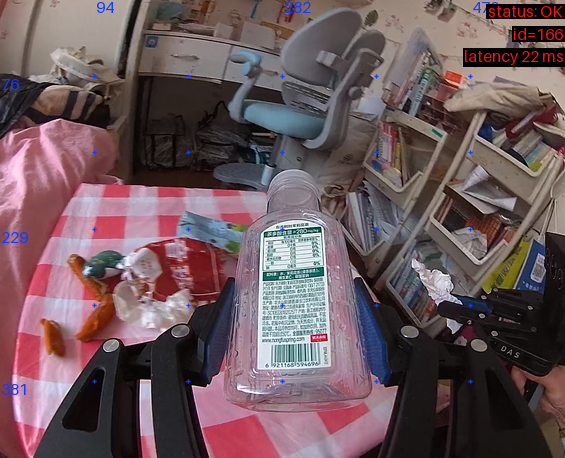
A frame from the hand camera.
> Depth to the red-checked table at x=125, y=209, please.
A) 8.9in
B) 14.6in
B
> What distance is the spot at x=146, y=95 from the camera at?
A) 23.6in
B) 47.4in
B
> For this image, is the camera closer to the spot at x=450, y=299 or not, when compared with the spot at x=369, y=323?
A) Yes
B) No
B
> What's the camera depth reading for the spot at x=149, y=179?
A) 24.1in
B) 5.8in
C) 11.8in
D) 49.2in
D
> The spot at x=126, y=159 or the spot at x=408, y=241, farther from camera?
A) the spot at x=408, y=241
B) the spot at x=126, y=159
B
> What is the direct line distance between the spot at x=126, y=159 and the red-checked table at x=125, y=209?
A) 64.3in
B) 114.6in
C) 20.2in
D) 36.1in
D
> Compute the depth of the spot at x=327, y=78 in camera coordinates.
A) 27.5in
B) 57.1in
A
